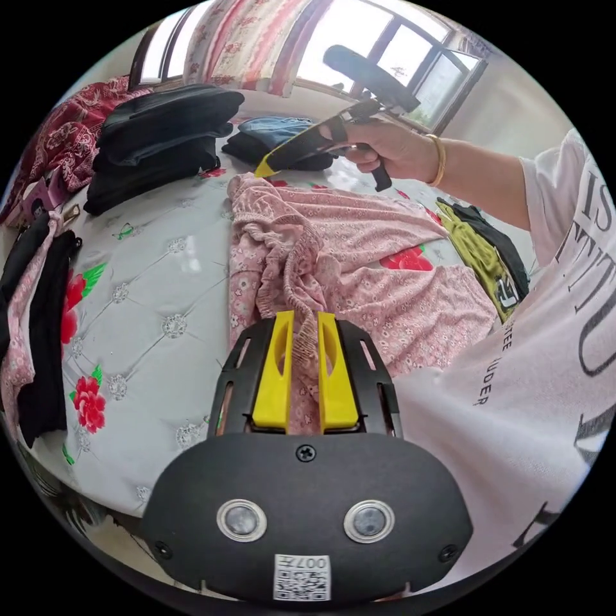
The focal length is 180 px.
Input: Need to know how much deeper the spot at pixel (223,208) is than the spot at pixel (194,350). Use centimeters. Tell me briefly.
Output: It's 10.5 cm deeper.
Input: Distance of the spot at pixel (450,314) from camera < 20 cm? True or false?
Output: false
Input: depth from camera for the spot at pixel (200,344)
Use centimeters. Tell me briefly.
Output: Roughly 17.4 cm from the viewpoint.
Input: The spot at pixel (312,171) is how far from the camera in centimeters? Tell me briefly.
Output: Maybe 43.8 cm.
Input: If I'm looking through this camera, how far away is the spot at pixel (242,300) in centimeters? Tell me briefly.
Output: That's 19.1 cm.
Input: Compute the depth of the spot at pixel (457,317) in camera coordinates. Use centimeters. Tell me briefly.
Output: Depth: 32.5 cm.
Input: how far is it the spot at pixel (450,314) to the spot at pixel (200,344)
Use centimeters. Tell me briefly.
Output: Straight line: 44.8 cm.
